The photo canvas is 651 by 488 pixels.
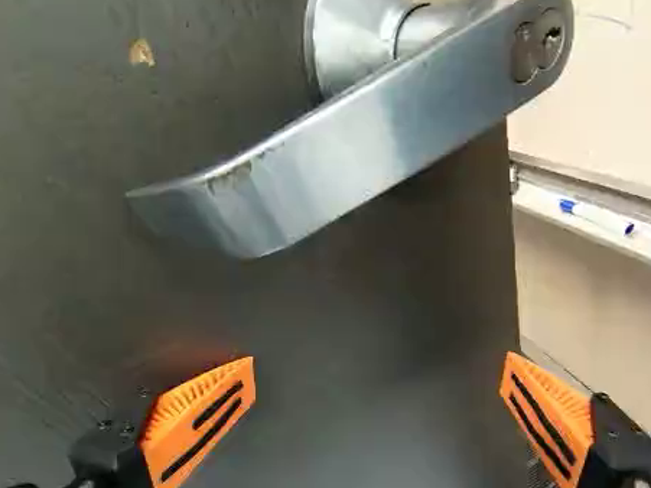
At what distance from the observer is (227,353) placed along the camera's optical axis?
168 mm

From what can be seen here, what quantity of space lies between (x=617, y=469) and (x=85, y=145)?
0.211 metres

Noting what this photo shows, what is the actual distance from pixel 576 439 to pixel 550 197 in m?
0.608

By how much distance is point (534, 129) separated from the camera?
0.621 metres

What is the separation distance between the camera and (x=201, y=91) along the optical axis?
145 mm

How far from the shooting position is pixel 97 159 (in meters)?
0.139

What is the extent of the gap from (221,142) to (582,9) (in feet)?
1.874

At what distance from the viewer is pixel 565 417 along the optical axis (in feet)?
0.366

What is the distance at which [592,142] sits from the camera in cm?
52.3

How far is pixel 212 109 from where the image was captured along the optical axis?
0.148 meters

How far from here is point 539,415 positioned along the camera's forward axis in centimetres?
12.8

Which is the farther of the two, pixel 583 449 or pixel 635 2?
pixel 635 2

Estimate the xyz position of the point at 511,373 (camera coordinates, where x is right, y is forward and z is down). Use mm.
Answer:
(94, 157, 65)

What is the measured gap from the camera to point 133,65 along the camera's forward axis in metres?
0.137

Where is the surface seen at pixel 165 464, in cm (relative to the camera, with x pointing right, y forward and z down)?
(-5.7, 12.0, 7.8)

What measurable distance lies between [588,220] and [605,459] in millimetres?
545

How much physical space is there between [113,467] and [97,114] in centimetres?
11.8

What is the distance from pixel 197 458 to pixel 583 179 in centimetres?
66.2

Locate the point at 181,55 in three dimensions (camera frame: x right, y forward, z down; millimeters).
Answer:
(-51, 141, -67)
